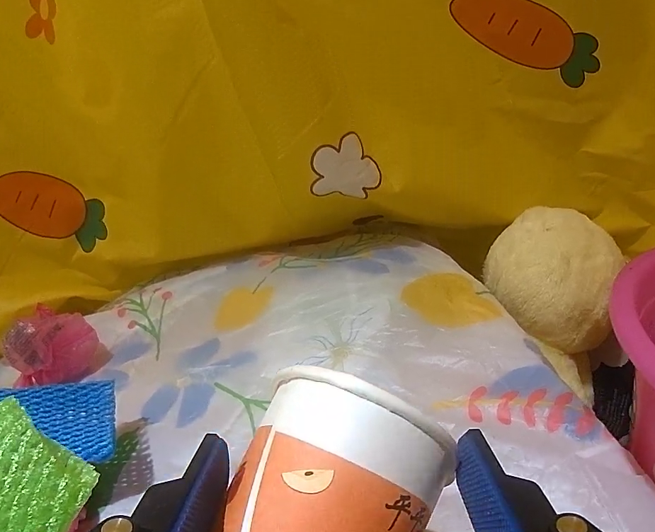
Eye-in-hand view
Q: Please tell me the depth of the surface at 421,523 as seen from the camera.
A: Approx. 3.5 inches.
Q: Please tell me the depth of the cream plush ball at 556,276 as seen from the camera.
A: Approx. 13.0 inches.
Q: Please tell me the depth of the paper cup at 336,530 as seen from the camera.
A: Approx. 3.1 inches.
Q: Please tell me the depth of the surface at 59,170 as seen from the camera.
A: Approx. 16.6 inches.
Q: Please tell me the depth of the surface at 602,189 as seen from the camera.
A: Approx. 17.7 inches.
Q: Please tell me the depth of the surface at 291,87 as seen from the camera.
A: Approx. 13.2 inches.
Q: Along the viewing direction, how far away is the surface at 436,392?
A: Approx. 9.9 inches.
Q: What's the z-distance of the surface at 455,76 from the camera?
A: Approx. 16.2 inches.
